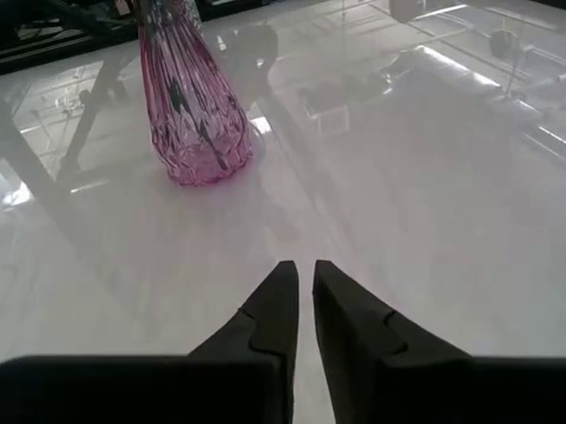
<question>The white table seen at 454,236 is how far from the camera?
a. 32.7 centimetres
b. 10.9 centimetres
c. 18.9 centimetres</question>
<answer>c. 18.9 centimetres</answer>
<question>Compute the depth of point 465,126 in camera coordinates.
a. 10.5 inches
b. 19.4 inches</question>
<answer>a. 10.5 inches</answer>
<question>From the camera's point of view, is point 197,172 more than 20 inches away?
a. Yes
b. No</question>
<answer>b. No</answer>
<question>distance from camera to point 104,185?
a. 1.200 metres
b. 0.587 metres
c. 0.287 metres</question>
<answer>c. 0.287 metres</answer>
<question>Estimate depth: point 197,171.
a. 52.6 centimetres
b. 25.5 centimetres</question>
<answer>b. 25.5 centimetres</answer>
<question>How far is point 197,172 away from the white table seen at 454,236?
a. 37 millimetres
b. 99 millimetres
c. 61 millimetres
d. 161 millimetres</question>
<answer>d. 161 millimetres</answer>
